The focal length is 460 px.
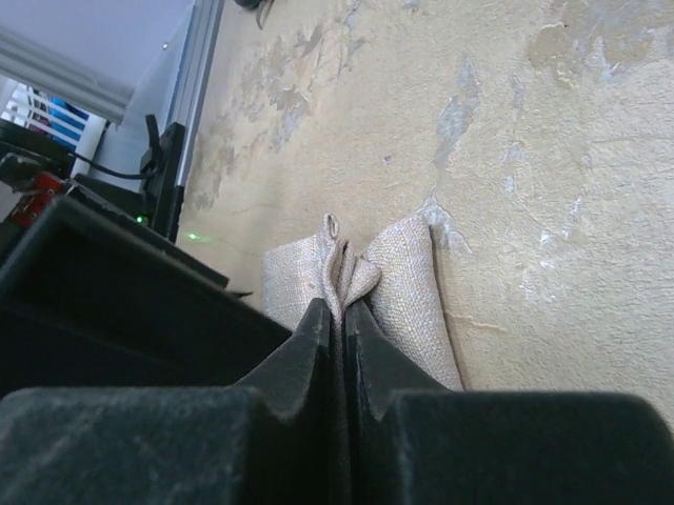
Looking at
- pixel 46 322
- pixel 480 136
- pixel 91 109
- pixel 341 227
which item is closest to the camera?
pixel 46 322

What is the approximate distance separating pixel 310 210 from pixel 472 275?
3.90 inches

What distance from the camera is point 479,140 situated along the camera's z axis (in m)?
0.15

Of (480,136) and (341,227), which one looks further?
(341,227)

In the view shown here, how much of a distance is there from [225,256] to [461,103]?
17.0cm

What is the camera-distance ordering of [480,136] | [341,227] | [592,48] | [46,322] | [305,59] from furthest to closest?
[305,59] > [341,227] > [480,136] > [592,48] > [46,322]

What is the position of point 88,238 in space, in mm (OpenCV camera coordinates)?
(-53, -3, 99)

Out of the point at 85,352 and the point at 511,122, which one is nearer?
the point at 85,352

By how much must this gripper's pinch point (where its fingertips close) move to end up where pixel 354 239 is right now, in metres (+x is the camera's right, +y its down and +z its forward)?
(0.006, -0.023, 0.034)

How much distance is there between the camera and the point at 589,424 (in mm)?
32

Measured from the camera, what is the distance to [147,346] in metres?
0.12

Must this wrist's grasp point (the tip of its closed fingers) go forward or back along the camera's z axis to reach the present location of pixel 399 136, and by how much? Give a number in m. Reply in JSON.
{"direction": "forward", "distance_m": 0.029}

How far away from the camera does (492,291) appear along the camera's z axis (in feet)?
0.42

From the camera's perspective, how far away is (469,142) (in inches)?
5.90

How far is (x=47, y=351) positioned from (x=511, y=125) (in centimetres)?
13.8

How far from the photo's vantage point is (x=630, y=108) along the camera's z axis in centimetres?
11.2

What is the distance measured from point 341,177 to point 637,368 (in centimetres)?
13.6

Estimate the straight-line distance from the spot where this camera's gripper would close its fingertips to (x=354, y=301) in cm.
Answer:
1.3

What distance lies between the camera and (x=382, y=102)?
193mm

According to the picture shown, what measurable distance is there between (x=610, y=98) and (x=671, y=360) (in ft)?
0.22

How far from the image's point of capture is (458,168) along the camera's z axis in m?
0.15

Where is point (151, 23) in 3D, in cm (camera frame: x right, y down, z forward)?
(-22.5, -27.8, 55.8)

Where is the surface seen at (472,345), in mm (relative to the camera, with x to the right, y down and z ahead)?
(38, 26, 128)

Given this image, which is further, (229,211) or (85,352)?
(229,211)

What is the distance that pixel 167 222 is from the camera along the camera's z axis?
36.9 cm

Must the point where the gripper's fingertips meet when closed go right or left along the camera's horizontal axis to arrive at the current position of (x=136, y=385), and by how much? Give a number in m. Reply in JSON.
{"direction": "left", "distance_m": 0.054}

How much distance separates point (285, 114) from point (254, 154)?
0.115 feet
